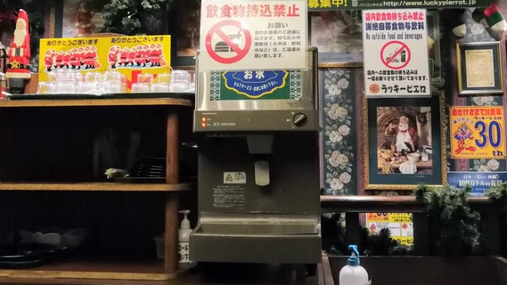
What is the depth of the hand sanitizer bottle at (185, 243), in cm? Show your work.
Opposite edges: (185, 209), (187, 269)
Physical span ≈ 18.2 cm
Apparent span = √((187 - 185)² + (269 - 209)²) = 60 px
Focal length ≈ 560 px
Distance from the camera = focal length × physical span / apparent span = 560 × 18.2 / 60 = 169.9 cm
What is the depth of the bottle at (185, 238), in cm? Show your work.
Opposite edges: (181, 210), (187, 269)
Physical span ≈ 18.1 cm
Apparent span = √((187 - 181)² + (269 - 210)²) = 59 px
Distance from the camera = focal length × physical span / apparent span = 560 × 18.1 / 59 = 171.8 cm
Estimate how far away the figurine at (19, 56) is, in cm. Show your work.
Opposite edges: (19, 9), (19, 93)
Physical span ≈ 27.7 cm
Apparent span = 93 - 9 = 84 px
Distance from the camera = focal length × physical span / apparent span = 560 × 27.7 / 84 = 184.7 cm
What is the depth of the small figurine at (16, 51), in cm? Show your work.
Opposite edges: (19, 8), (19, 93)
Physical span ≈ 27.7 cm
Apparent span = 93 - 8 = 85 px
Distance from the camera = focal length × physical span / apparent span = 560 × 27.7 / 85 = 182.5 cm
